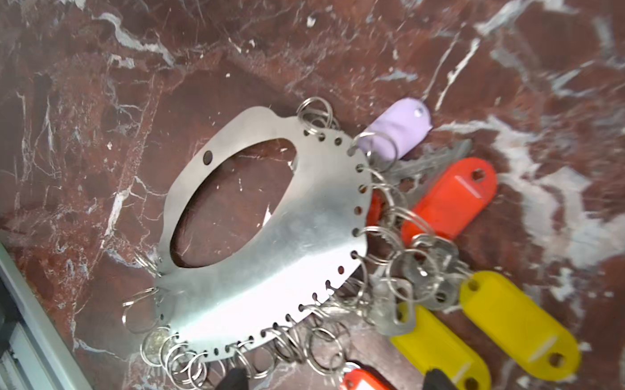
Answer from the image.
Operator: The keys at (433,265) — depth (centimetres)? Tell me briefly.
Robot: 13.3 centimeters or so.
Operator: The spot at pixel (0,103) — depth (centimetres)? Tell me briefly.
Robot: 35.8 centimeters or so.
Operator: The spot at pixel (413,33) — depth (centimetres)? Tell me briefly.
Robot: 15.7 centimeters or so.
Operator: The spot at pixel (458,224) — depth (centimetres)? Tell me briefly.
Robot: 13.0 centimeters or so.
Operator: The spot at pixel (500,198) — depth (centimetres)? Tell me briefly.
Robot: 13.0 centimeters or so.
Operator: The spot at pixel (342,225) — depth (centimetres)? Tell me briefly.
Robot: 14.5 centimeters or so.
Operator: How far from the camera would you say the spot at pixel (272,333) is (centimetres)? Tell me briefly.
Robot: Somewhere near 15.8 centimeters.
Operator: what is distance of the spot at pixel (149,132) to the camera
Report lengths in centimetres. Answer in a sentence.
Robot: Its depth is about 24.1 centimeters.
